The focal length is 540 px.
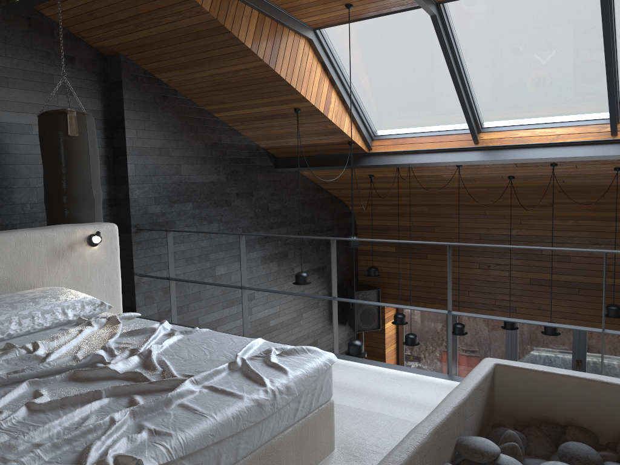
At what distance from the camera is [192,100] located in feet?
19.6

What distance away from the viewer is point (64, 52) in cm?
493

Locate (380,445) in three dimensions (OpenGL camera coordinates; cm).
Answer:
(31, -93, -234)

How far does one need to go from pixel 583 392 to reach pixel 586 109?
13.1ft

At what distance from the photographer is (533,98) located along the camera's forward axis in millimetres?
5347

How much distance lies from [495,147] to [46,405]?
5.08 meters

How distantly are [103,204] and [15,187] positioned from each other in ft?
2.92

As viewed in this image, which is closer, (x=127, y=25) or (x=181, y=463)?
(x=181, y=463)

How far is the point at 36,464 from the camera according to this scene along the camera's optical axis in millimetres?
1437

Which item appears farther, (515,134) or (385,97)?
(385,97)

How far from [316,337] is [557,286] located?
140 inches

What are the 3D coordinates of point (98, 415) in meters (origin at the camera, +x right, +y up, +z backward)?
(-0.68, -0.60, -1.74)

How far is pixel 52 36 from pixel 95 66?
47 centimetres

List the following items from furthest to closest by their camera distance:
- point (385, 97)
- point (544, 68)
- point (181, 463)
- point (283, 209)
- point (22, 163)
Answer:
point (283, 209), point (385, 97), point (544, 68), point (22, 163), point (181, 463)

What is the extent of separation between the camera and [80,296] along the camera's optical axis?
2985 millimetres

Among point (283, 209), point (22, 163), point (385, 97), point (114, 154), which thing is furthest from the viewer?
point (283, 209)

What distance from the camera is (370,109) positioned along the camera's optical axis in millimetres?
6287

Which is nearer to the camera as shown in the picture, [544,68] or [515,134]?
[544,68]

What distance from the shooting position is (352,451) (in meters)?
2.30

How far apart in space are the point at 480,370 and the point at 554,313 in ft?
20.1

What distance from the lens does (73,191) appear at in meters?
4.17

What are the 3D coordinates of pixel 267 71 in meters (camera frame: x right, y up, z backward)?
(-0.40, 1.50, -5.04)

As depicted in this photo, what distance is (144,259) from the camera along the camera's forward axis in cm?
552
